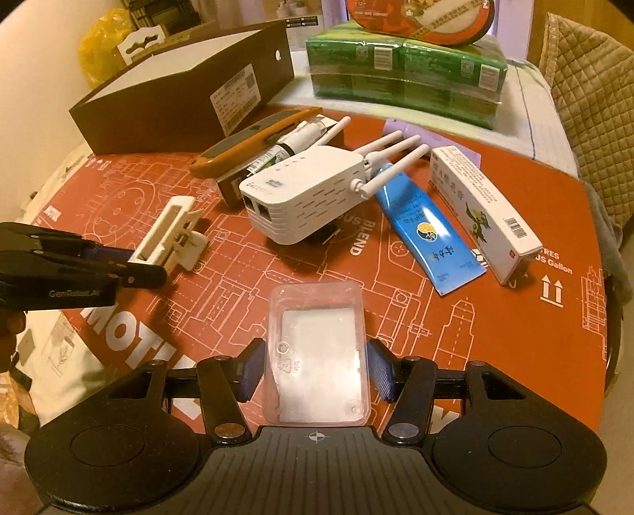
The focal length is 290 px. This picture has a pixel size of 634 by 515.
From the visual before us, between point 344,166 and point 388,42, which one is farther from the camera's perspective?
point 388,42

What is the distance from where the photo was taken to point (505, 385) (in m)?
0.070

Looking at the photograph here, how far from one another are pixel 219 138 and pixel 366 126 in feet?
0.608

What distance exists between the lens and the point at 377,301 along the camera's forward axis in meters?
0.201

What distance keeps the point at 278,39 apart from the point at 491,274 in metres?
0.450

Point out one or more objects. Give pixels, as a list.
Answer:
- clear plastic case (319, 352)

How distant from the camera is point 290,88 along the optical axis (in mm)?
424

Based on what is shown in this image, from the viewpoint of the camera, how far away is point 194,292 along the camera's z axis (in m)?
0.225

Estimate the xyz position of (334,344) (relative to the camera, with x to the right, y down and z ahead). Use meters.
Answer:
(0.008, 0.033, 0.138)

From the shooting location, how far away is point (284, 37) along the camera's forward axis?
1.226 ft

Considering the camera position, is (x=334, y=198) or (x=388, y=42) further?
(x=388, y=42)

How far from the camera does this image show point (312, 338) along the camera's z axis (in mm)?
140

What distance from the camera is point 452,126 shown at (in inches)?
12.31

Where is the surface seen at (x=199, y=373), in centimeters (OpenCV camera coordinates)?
(-3.6, 3.1, 8.3)

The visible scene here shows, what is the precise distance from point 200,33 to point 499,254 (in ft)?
4.743

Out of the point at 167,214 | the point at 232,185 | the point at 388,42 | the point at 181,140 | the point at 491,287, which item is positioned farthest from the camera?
the point at 181,140

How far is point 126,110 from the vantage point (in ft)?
1.039

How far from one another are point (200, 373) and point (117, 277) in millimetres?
113
